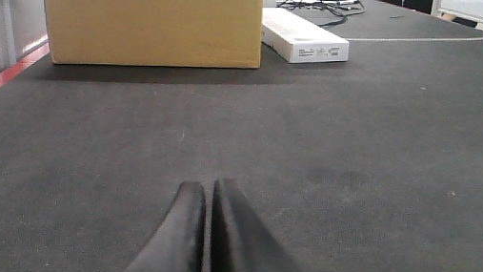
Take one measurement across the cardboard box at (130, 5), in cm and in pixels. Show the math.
True size ≈ 43.5 cm
Edge pixels: (45, 4), (261, 9)
Size in pixels = √((261 - 45)² + (9 - 4)²) = 216 px
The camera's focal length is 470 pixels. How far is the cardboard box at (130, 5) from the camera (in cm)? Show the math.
Distance from the camera = focal length · true size / size in pixels = 470 · 43.5 / 216 = 94.7 cm
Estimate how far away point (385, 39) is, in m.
1.312
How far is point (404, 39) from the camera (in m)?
1.313
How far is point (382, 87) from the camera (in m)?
0.881
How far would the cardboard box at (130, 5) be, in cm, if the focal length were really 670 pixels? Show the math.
Distance from the camera = focal length · true size / size in pixels = 670 · 43.5 / 216 = 134.9 cm
